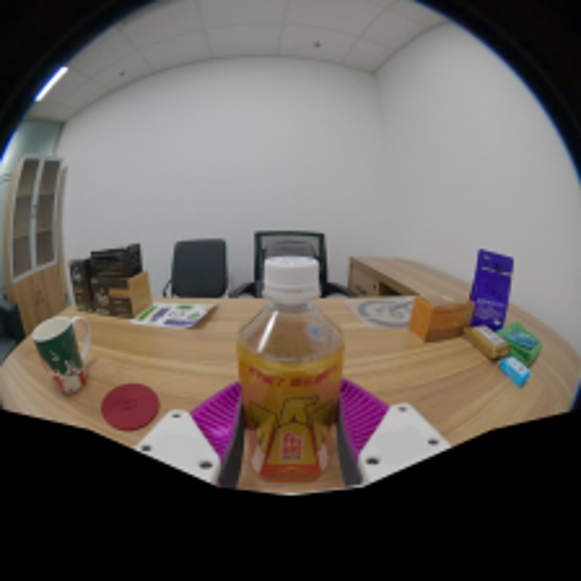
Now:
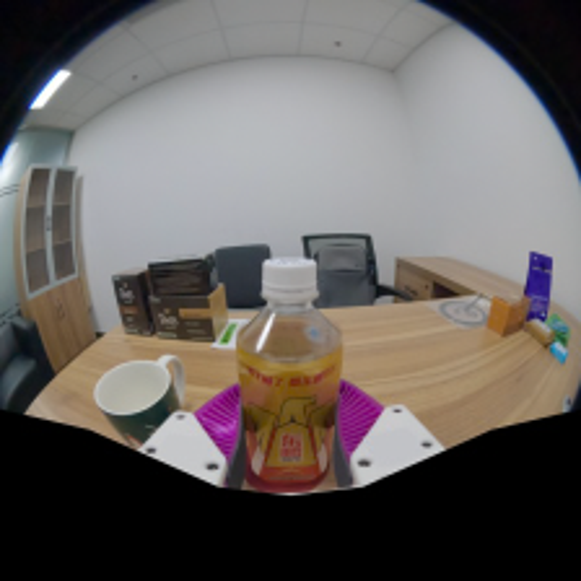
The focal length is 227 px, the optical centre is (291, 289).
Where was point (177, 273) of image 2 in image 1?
[109, 259]
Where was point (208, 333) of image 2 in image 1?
[128, 310]
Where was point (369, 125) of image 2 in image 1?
[339, 126]
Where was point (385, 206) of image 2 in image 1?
[346, 206]
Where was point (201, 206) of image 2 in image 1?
[167, 200]
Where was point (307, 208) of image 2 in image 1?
[266, 205]
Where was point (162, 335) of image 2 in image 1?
[99, 312]
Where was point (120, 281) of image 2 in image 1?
[73, 265]
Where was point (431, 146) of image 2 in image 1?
[401, 147]
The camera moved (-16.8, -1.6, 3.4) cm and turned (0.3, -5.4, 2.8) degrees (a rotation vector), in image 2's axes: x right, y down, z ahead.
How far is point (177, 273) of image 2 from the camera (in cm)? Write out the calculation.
Match in image 1: (109, 259)
Lens distortion: too large to triangulate
Depth ≈ 39.3 cm
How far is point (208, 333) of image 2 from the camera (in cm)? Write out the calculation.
Match in image 1: (128, 310)
Lens distortion: too large to triangulate
Depth ≈ 42.1 cm
